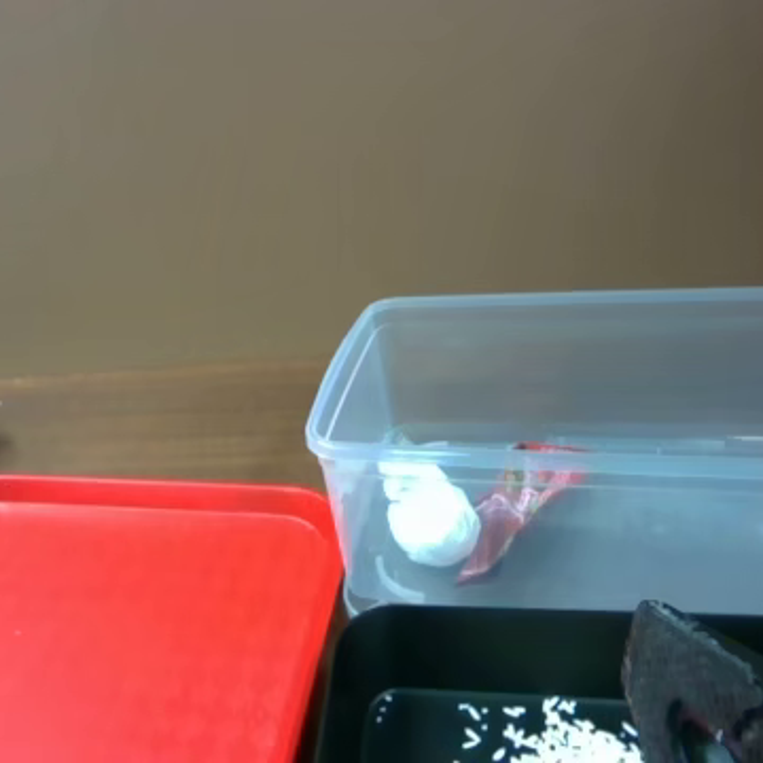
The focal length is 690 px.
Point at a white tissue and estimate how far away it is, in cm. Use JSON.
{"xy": [431, 516], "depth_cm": 30.0}
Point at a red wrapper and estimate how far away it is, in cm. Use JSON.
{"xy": [524, 488], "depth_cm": 27.6}
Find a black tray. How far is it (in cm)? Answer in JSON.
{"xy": [424, 658], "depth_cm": 29.6}
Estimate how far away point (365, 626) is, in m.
0.290
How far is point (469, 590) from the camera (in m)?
0.315
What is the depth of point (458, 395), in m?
0.452
